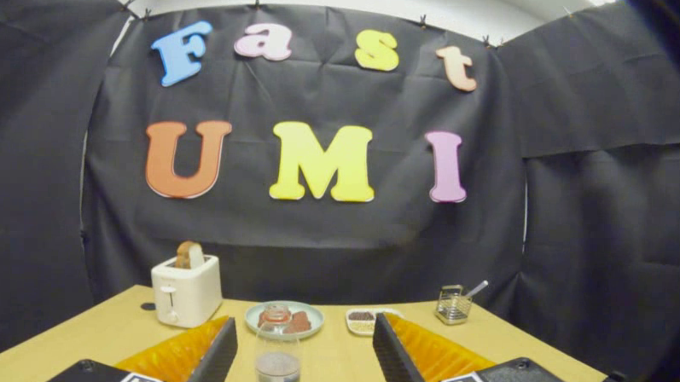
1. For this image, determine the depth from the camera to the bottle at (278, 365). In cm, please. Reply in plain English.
Looking through the camera, the bottle at (278, 365) is about 26.9 cm away.
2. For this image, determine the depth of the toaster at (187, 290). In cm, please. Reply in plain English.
Looking through the camera, the toaster at (187, 290) is about 52.0 cm away.
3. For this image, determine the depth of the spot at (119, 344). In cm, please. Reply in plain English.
Looking through the camera, the spot at (119, 344) is about 36.2 cm away.
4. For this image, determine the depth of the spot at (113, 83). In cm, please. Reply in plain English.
Looking through the camera, the spot at (113, 83) is about 75.1 cm away.
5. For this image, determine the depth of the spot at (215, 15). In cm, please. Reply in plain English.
Looking through the camera, the spot at (215, 15) is about 94.0 cm away.
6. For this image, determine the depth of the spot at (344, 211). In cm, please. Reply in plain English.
Looking through the camera, the spot at (344, 211) is about 93.5 cm away.
